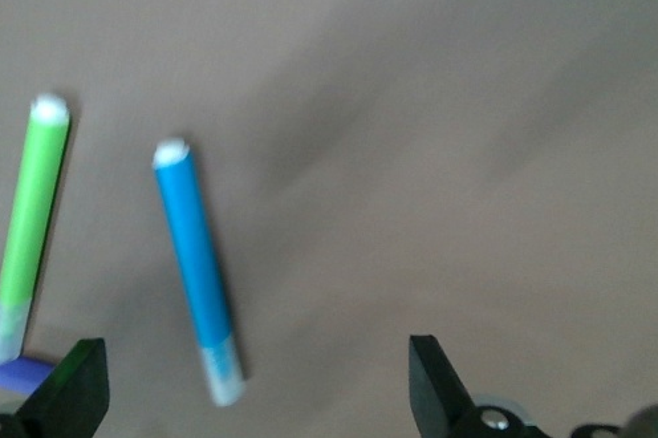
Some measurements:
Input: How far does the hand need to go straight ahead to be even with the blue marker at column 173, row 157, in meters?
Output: 0.052
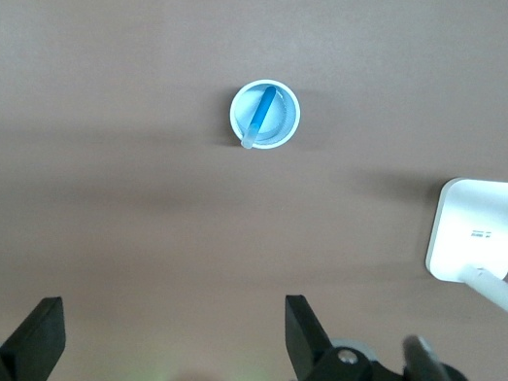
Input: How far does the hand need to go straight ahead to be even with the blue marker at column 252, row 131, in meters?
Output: 0.338
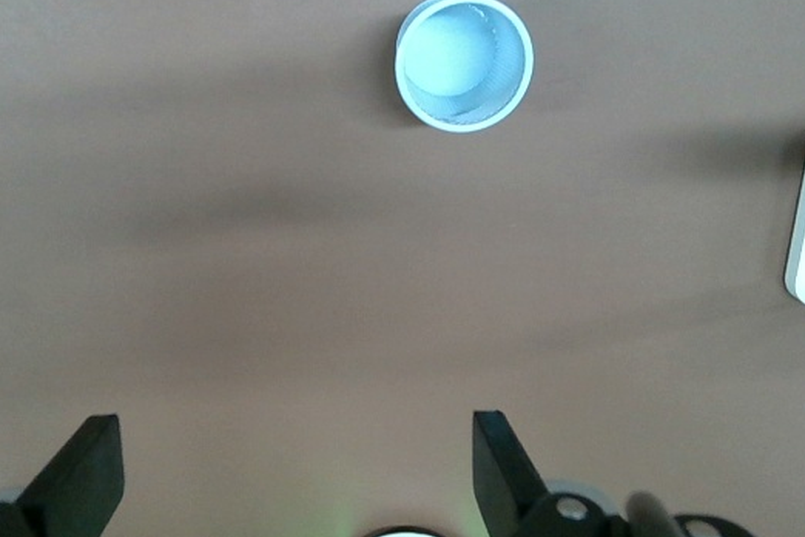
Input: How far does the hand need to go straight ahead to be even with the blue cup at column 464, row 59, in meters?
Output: 0.331
